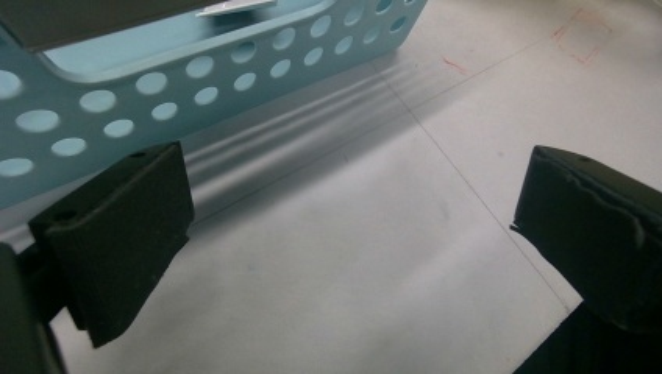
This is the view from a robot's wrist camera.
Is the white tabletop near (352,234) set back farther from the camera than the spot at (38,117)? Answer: Yes
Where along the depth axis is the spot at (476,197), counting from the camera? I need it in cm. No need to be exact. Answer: Roughly 15 cm
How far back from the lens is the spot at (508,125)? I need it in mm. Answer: Roughly 169 mm
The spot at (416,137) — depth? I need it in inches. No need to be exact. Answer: Roughly 6 in
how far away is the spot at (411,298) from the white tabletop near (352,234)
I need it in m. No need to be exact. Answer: Roughly 0.03 m
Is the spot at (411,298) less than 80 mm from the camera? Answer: No
